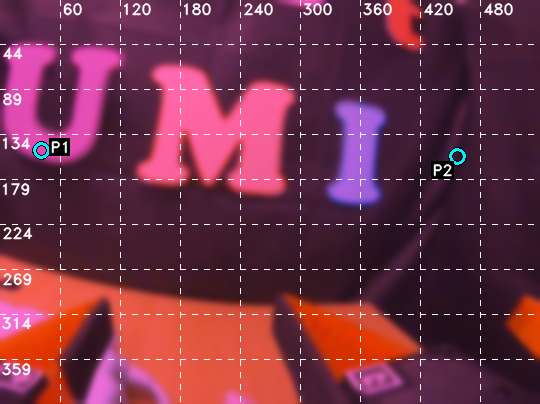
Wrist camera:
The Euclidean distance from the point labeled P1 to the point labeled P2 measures 1244 mm.
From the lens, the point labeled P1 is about 595 mm away.
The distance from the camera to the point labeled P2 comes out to 945 mm.
